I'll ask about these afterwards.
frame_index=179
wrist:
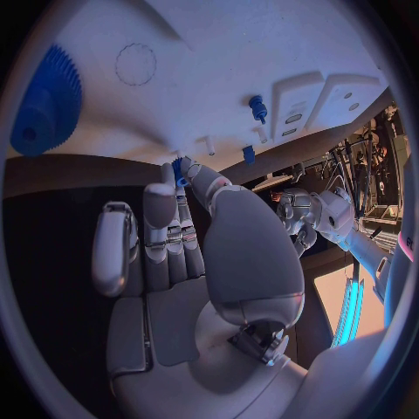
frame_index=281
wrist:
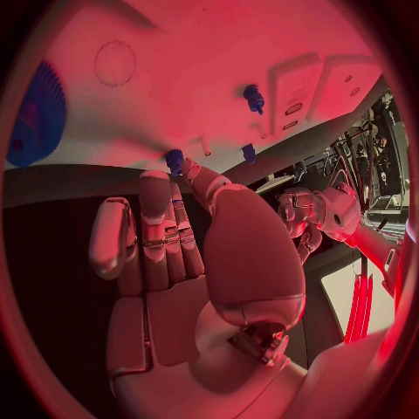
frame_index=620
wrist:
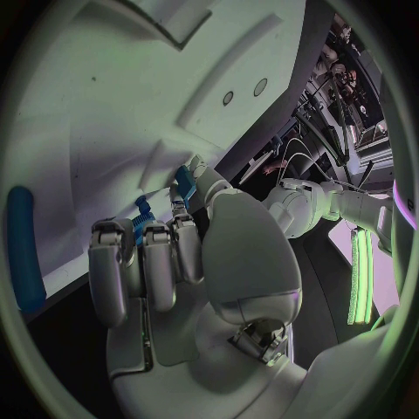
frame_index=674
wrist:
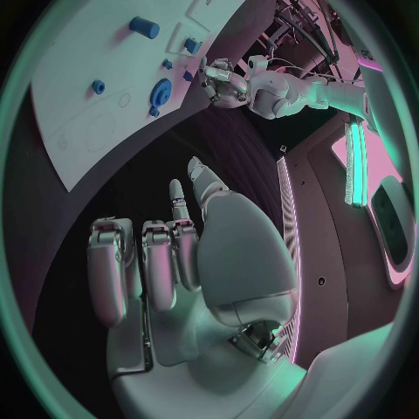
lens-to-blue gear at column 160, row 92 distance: 204 mm
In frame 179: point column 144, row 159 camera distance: 136 mm
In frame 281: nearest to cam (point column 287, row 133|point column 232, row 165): point column 287, row 133
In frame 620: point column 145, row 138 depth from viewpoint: 76 mm
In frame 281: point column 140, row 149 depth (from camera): 106 mm
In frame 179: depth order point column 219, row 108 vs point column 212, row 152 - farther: point column 212, row 152
